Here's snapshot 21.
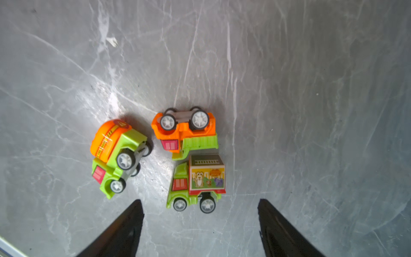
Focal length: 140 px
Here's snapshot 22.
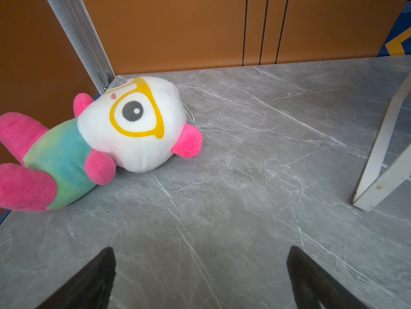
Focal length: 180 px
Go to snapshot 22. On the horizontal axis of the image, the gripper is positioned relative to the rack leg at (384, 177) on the left.
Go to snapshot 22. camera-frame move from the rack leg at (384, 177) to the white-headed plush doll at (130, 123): 20.5 cm left, 4.4 cm up and 3.5 cm forward
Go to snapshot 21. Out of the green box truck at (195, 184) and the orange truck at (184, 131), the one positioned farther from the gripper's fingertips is the orange truck.
